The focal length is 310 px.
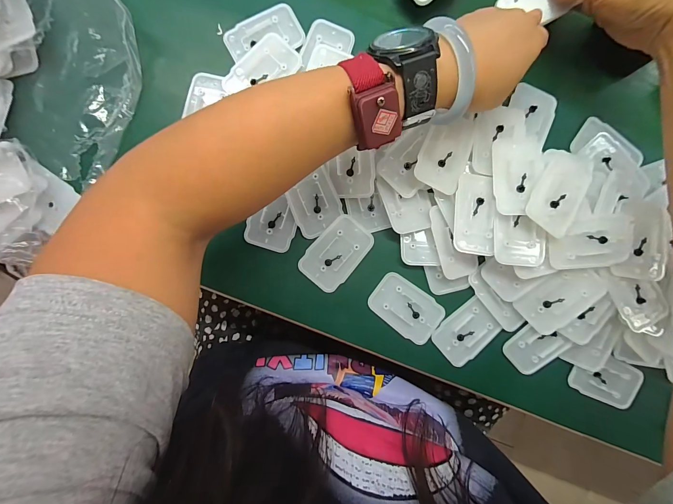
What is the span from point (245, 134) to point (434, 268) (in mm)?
209

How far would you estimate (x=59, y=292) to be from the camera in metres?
0.133

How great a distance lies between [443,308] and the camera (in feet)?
0.989

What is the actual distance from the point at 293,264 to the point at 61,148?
0.764 ft

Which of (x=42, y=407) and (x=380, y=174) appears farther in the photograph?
(x=380, y=174)

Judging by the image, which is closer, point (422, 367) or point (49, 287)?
point (49, 287)

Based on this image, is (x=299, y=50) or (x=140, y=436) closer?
(x=140, y=436)

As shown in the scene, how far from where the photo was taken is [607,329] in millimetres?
293

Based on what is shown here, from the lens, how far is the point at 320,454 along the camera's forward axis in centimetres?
18.5

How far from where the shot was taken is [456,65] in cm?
19.9

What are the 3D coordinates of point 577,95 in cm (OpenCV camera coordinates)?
(26.3, -17.1, 34.3)

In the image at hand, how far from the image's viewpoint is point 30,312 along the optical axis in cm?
12.8

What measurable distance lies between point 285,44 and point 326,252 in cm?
19.4

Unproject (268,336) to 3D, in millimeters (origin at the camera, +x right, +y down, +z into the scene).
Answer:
(-103, 129, 478)

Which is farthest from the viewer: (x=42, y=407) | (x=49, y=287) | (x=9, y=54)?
(x=9, y=54)

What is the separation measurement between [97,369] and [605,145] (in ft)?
1.358

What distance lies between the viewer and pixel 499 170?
269 millimetres

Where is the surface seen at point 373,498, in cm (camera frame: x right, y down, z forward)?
(2.2, 14.6, 18.5)

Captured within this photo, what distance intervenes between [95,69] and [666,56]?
0.470 m

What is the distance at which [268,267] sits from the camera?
11.62 inches

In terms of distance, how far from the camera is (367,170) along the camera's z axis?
0.279 metres

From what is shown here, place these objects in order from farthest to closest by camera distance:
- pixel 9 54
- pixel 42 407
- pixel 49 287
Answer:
pixel 9 54
pixel 49 287
pixel 42 407

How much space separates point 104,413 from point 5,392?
32 mm
